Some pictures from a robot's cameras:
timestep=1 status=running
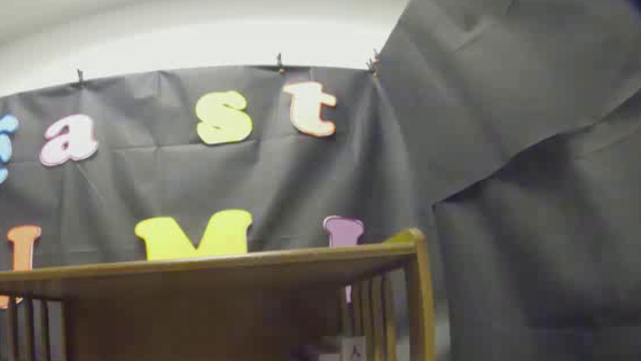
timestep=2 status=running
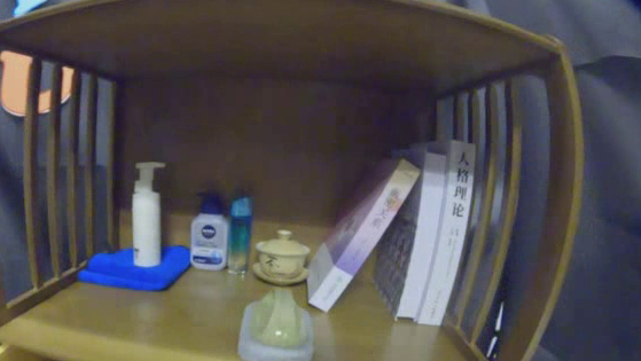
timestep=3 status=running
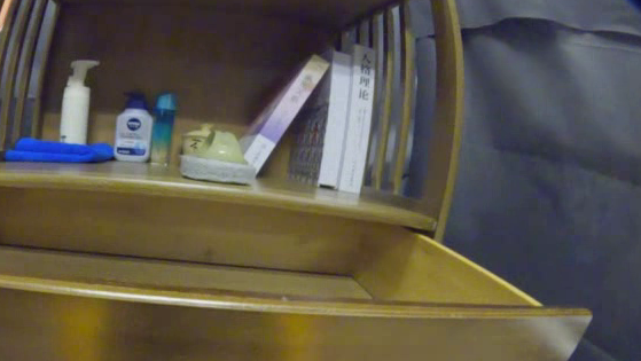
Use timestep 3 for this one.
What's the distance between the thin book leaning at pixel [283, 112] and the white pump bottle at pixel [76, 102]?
approximately 1.1 feet
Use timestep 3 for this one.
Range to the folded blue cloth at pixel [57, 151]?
approximately 1.4 feet
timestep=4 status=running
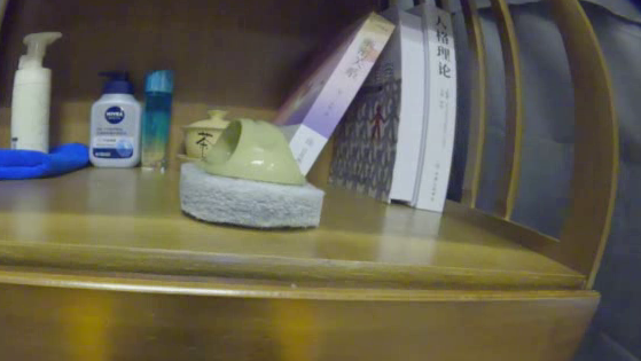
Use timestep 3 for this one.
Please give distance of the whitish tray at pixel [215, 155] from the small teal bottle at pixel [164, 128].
approximately 0.9 feet
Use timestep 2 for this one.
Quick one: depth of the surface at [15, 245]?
approximately 2.7 feet
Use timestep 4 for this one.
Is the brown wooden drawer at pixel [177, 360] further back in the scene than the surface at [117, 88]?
no
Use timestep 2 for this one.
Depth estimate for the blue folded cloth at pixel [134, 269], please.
approximately 1.5 feet
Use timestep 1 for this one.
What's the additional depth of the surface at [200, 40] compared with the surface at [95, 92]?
approximately 1.5 feet
